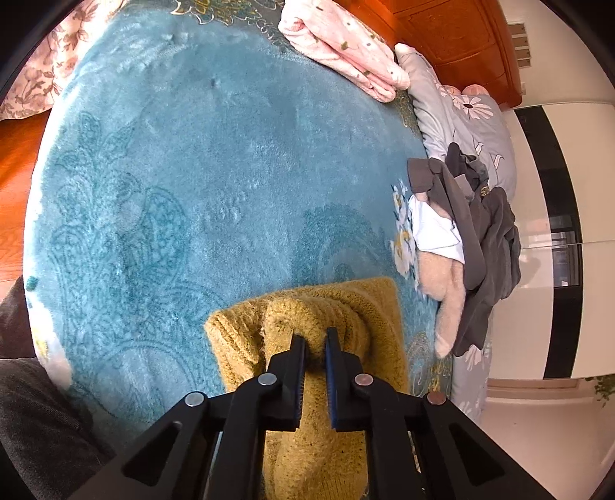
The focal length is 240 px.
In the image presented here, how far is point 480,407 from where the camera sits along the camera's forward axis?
750mm

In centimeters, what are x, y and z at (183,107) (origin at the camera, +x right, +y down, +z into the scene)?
(-11.2, -14.3, 14.7)

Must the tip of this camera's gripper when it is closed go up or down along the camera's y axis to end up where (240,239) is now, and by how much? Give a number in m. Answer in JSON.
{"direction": "up", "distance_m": 0.061}

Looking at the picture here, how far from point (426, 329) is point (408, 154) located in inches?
15.52

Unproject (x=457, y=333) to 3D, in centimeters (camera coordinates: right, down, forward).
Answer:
(33.0, 14.2, 44.5)

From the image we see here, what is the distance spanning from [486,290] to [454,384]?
375 mm

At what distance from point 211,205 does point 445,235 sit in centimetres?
39.1

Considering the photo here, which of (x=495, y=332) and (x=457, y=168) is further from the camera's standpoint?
(x=495, y=332)

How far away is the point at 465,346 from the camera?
0.502 meters

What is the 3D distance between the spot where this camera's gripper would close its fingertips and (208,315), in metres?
0.083

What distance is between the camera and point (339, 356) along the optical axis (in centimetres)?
9.9

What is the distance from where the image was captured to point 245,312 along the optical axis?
0.146m

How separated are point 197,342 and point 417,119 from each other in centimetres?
78.4

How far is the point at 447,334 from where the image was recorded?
0.438m

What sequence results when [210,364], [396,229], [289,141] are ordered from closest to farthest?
[210,364]
[289,141]
[396,229]

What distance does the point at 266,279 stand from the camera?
20.0 centimetres

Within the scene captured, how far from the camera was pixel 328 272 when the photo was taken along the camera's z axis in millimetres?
251

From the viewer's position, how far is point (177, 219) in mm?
152

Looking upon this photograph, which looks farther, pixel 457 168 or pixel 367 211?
pixel 457 168

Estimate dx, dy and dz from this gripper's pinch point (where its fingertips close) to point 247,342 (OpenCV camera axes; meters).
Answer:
(-0.038, 0.009, 0.004)

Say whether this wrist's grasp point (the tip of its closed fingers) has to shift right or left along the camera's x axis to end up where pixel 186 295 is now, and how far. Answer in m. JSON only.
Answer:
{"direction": "left", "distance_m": 0.090}

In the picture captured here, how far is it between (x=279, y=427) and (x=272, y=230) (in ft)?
0.558

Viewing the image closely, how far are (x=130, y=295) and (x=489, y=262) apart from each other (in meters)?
0.543

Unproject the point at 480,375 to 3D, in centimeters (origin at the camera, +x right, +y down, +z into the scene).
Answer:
(68.6, 42.5, 70.2)

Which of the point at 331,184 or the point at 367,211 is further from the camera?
the point at 367,211

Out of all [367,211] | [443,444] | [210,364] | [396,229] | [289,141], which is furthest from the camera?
[396,229]

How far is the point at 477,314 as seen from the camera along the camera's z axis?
1.441ft
